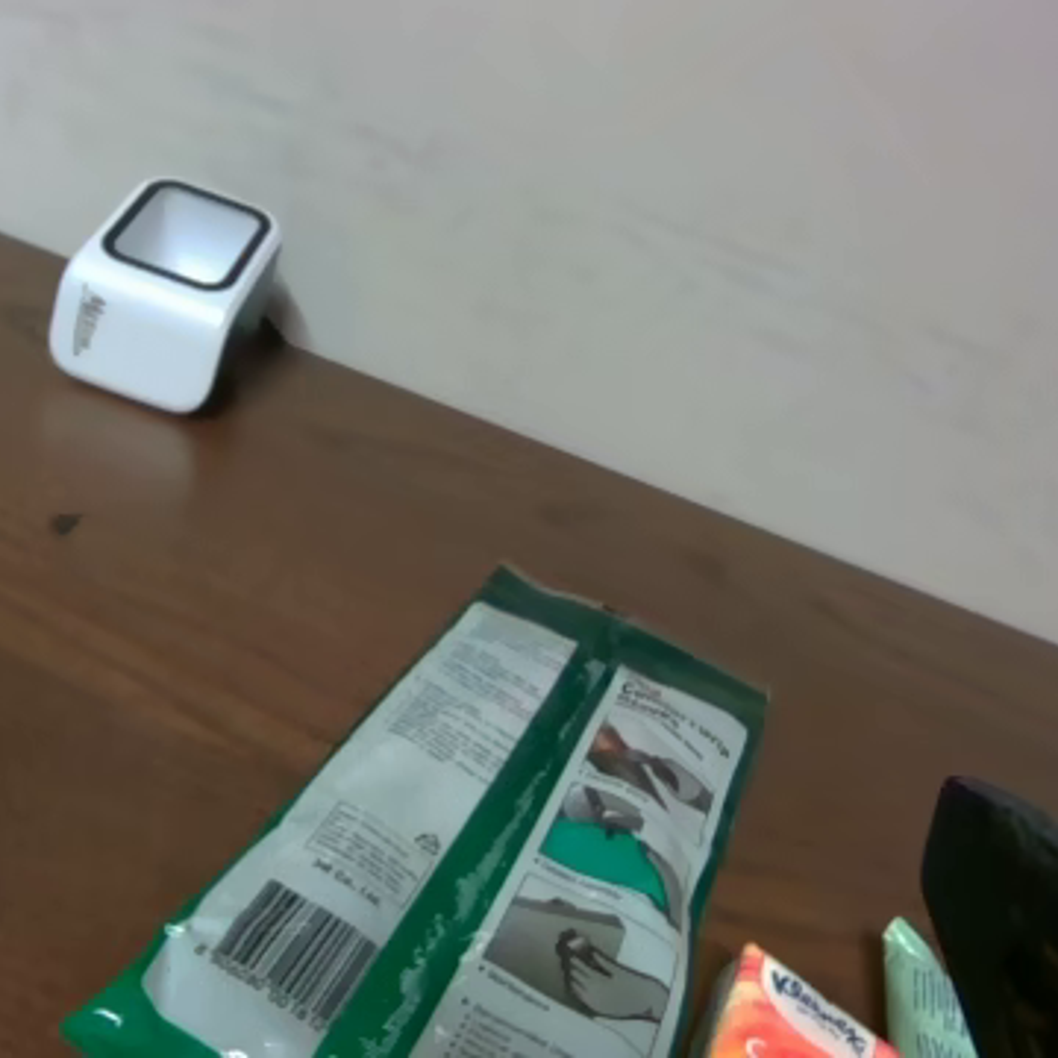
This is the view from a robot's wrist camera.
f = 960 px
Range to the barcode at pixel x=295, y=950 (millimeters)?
253mm.
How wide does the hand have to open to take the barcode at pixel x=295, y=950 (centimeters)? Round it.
4cm.
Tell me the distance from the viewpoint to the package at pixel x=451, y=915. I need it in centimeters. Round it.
28cm.
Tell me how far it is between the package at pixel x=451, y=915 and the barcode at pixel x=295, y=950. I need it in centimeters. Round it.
5cm.
